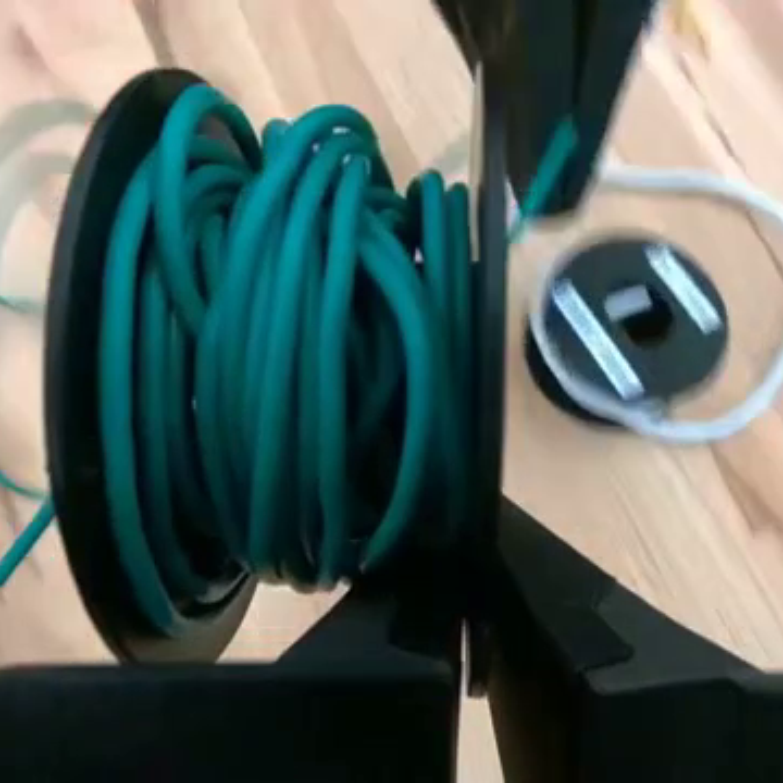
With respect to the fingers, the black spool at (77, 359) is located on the left.
